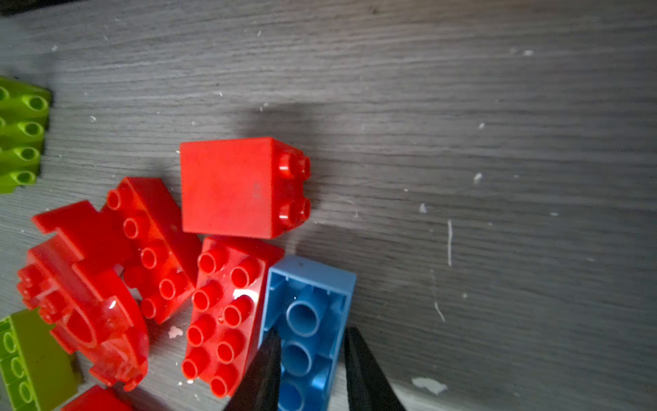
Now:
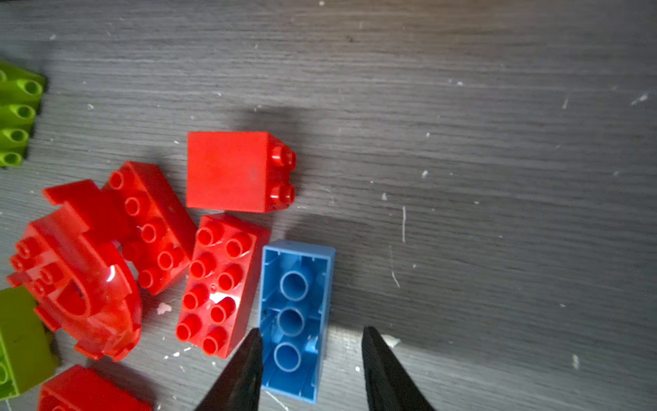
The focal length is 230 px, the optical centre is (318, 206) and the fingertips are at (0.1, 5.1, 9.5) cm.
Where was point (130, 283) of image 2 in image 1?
[131, 314]
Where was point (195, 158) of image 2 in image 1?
[190, 175]
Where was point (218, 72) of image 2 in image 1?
[218, 68]
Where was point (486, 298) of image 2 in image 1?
[569, 342]
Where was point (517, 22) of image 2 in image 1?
out of view
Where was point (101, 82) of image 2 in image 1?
[102, 91]
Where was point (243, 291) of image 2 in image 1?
[253, 326]
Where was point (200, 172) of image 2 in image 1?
[196, 191]
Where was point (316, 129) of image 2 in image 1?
[333, 127]
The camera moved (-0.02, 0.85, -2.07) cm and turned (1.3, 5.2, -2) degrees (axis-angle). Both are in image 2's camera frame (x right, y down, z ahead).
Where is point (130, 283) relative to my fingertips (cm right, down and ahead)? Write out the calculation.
In image 1: (131, 314)
Lens distortion: small
Without the rotation = (131, 314) rotated by (-1.3, -5.2, 2) degrees = (87, 322)
Disparity in x = 87 − 130 = -43 px
Pixels from centre = 87 − 318 = -231 px
Depth = (focal length × move right − pixels from centre × move ahead) ÷ disparity = (230 × (-0.02) − (-231) × (-2.07)) ÷ (-43) = (-4.6 − 478.17) ÷ (-43) = -482.77 ÷ (-43) = 11.2 cm
Right of the camera ≈ -9.1 cm
Down from the camera ≈ 3.5 cm
From the fingertips = (right, down, depth) − fingertips = (-9.1, 3.5, 11.2) − (0.1, 5.1, 9.5) = (-9.2, -1.6, 1.7) cm
Between the fingers? no
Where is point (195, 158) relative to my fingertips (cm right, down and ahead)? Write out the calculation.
In image 1: (190, 175)
Lens distortion: small
Without the rotation = (190, 175) rotated by (-1.3, -5.2, 2) degrees = (163, 174)
Disparity in x = 163 − 195 = -32 px
Pixels from centre = 163 − 318 = -155 px
Depth = (focal length × move right − pixels from centre × move ahead) ÷ disparity = (230 × (-0.02) − (-155) × (-2.07)) ÷ (-32) = (-4.6 − 320.85) ÷ (-32) = -325.45 ÷ (-32) = 10.2 cm
Right of the camera = (x − centre x) × depth ÷ focal length = (195 − 318) × 10.2 ÷ 230 = -5.5 cm
Down from the camera = (y − centre y) × depth ÷ focal length = (158 − 206) × 10.2 ÷ 230 = -2.1 cm
From the fingertips = (right, down, depth) − fingertips = (-5.5, -2.1, 10.2) − (0.1, 5.1, 9.5) = (-5.6, -7.2, 0.7) cm
Between the fingers? no
